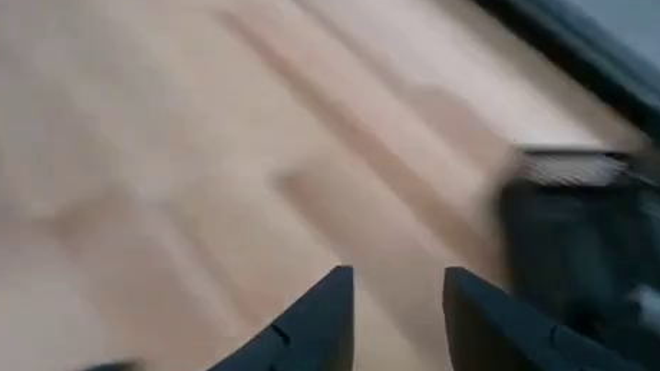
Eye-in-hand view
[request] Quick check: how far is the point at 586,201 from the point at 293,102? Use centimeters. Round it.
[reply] 16 cm
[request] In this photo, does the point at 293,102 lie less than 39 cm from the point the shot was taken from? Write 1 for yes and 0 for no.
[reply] 1
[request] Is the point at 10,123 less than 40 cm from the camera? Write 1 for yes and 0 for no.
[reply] 1
